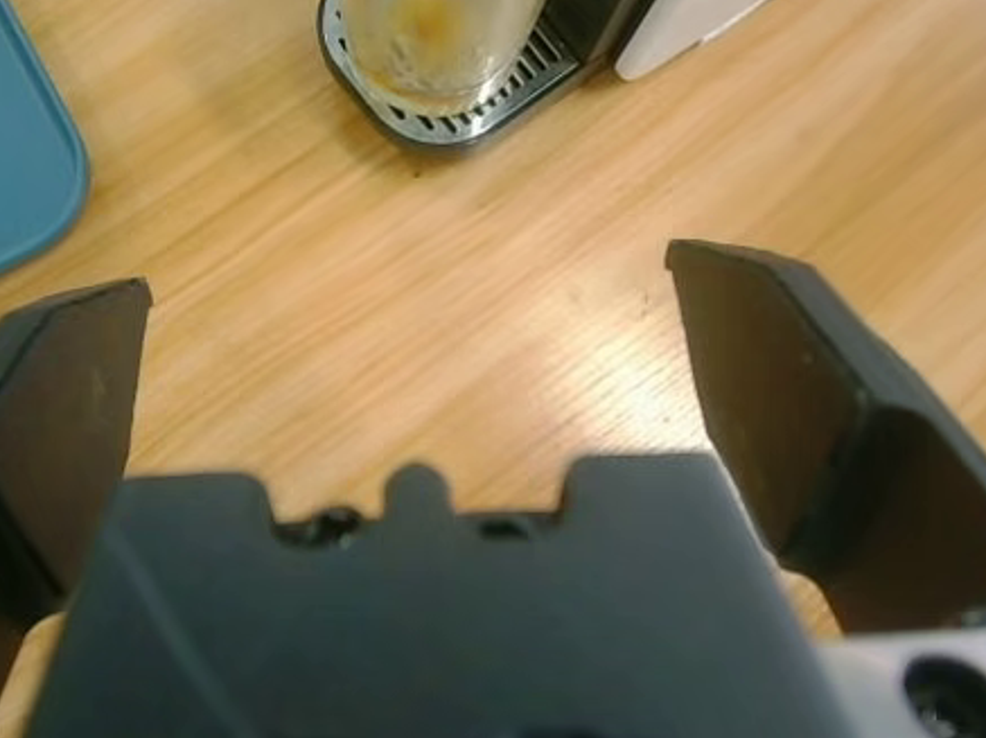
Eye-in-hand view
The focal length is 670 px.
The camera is 24.8cm above the work surface.
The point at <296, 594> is 19.6cm above the work surface.
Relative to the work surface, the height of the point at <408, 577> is 19.6cm.
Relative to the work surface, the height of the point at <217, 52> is 0.0cm.
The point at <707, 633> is 20.1cm above the work surface.
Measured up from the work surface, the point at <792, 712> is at 20.5cm.
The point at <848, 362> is 17.7cm above the work surface.
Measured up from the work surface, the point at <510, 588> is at 19.7cm.
